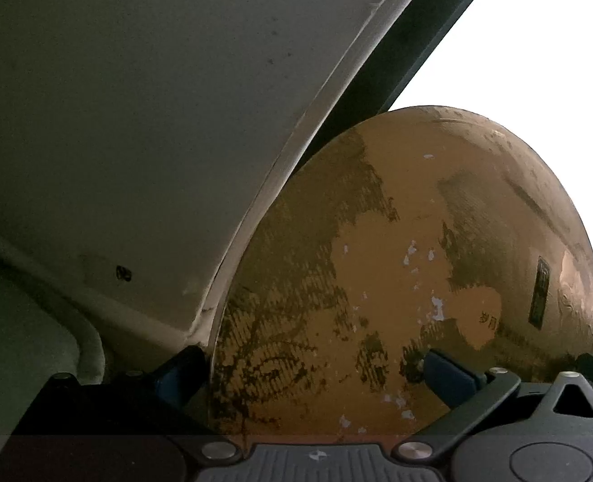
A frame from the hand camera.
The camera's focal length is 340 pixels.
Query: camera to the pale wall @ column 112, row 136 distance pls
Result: Around 18.2 centimetres.
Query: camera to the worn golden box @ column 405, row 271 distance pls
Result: Around 15.1 centimetres.
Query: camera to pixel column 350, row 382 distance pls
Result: Around 13.0 centimetres.
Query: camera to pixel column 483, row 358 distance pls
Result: Around 14.9 centimetres.
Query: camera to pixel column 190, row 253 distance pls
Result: Around 21.3 centimetres.
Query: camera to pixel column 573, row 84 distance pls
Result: Around 24.3 centimetres.
